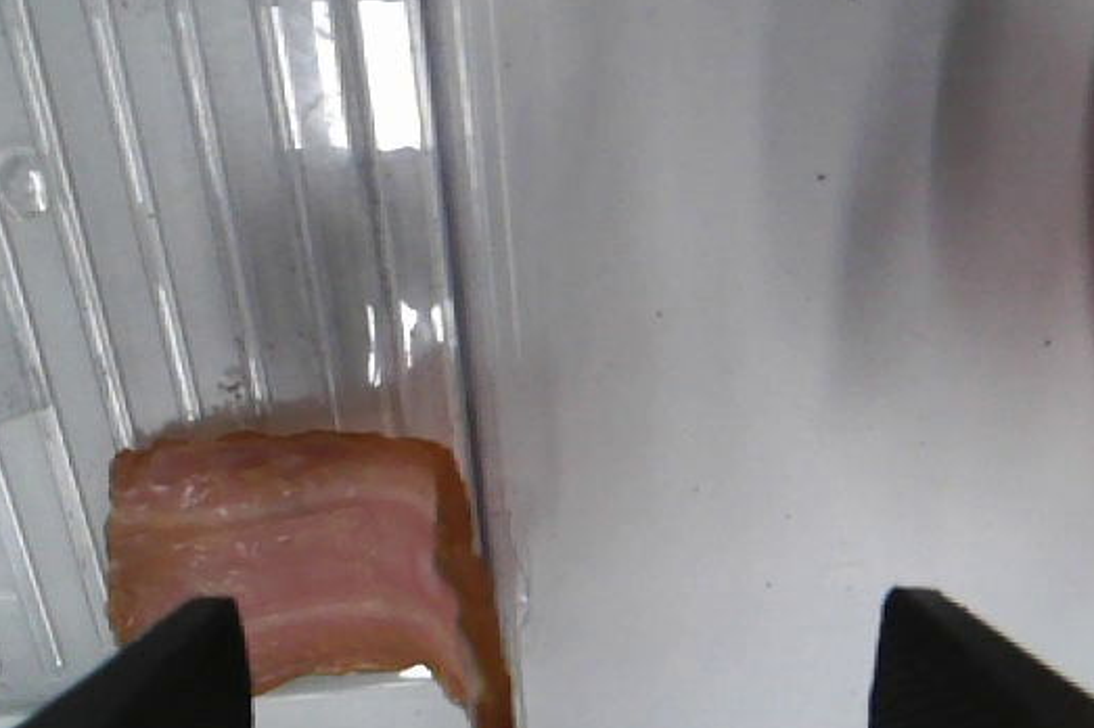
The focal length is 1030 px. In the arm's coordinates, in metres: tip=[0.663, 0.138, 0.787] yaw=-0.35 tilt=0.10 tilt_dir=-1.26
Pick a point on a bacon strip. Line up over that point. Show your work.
Bacon strip: at (337, 536)
Going straight down, the gripper lands at: (535, 445)
Offset right in the picture ≈ -0.032 m
Offset up in the picture ≈ -0.011 m
Picture right, in the arm's axes = (cos(yaw), sin(yaw)) = (cos(-0.35), sin(-0.35)) = (0.939, -0.343)
Picture up, in the arm's axes = (-sin(yaw), cos(yaw)) = (0.343, 0.939)
Move = offset right · picture right + offset up · picture up = -0.032 · (0.939, -0.343) + (-0.011) · (0.343, 0.939) = (-0.034, 0.001) m
Target = tip + move = (0.663, 0.138) + (-0.034, 0.001) = (0.629, 0.139) m
Length of the move = √((-0.034)² + 0.001²) = 0.034 m
Lined up before the move (within 0.02 m)? 0.034 ≥ 0.02, so no
